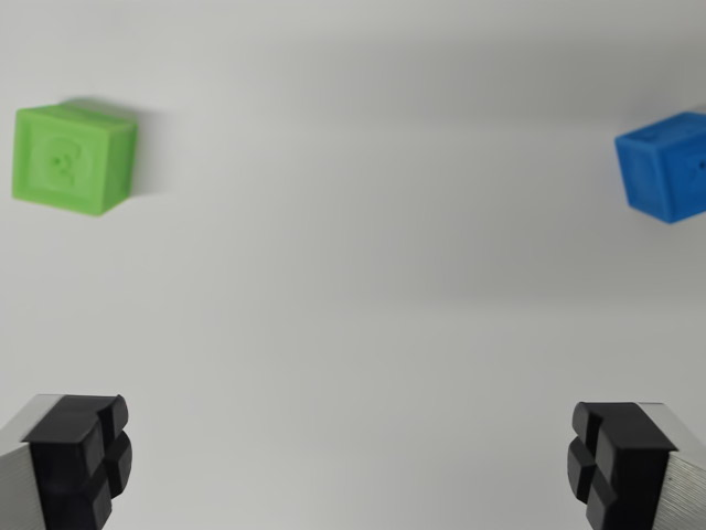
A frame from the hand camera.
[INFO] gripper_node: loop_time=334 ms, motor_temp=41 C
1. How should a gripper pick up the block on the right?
Move over so the whole block is between the fingers, then close gently on two opposite sides.
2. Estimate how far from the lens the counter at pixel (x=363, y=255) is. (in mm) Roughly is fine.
Around 423 mm.
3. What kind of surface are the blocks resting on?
A plain, pale grey-white surface
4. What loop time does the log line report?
The log line reports a loop time of 334 ms.
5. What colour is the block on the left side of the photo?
The block on the left is bright green.
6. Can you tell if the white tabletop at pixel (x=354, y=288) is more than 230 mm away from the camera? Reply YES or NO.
YES.
